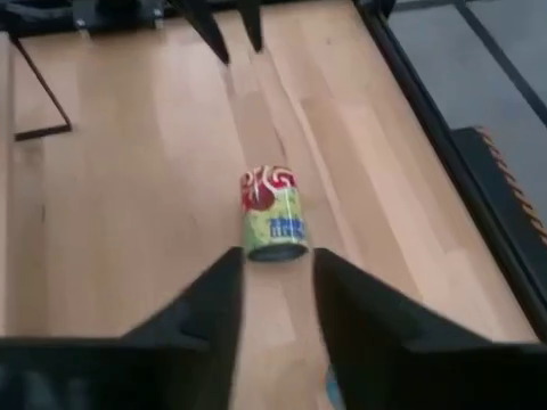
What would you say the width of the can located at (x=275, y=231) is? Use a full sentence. The can located at (x=275, y=231) measures 57 mm across.
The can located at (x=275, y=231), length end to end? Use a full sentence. In real life, the can located at (x=275, y=231) is about 99 mm long.
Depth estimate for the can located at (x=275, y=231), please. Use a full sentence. The can located at (x=275, y=231) lies at roughly 349 mm from the camera.
